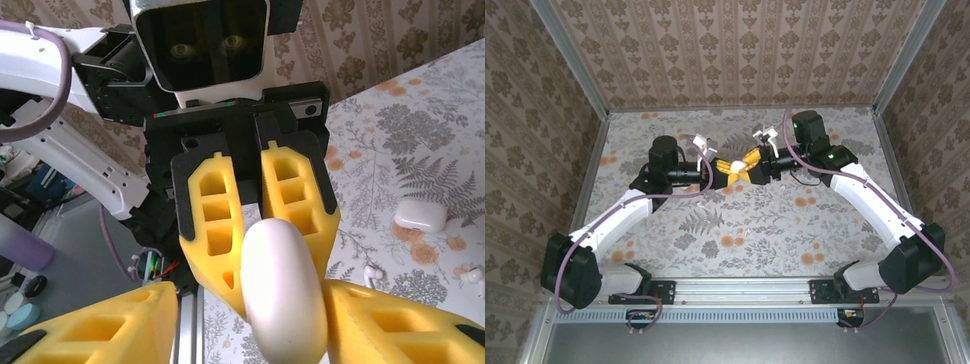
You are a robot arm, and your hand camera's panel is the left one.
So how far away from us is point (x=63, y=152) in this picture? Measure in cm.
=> The distance between the lens and point (x=63, y=152) is 38 cm.
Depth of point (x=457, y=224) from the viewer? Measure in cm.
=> Point (x=457, y=224) has a depth from the camera of 38 cm.
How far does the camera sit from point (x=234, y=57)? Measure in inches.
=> In this image, the depth of point (x=234, y=57) is roughly 4 in.
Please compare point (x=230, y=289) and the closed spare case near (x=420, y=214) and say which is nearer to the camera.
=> Of point (x=230, y=289) and the closed spare case near (x=420, y=214), the shallower in depth is point (x=230, y=289).
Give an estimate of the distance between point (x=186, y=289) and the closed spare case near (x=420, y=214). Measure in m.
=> Point (x=186, y=289) and the closed spare case near (x=420, y=214) are 0.37 m apart.
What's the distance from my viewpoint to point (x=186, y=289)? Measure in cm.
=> In this image, the depth of point (x=186, y=289) is roughly 49 cm.
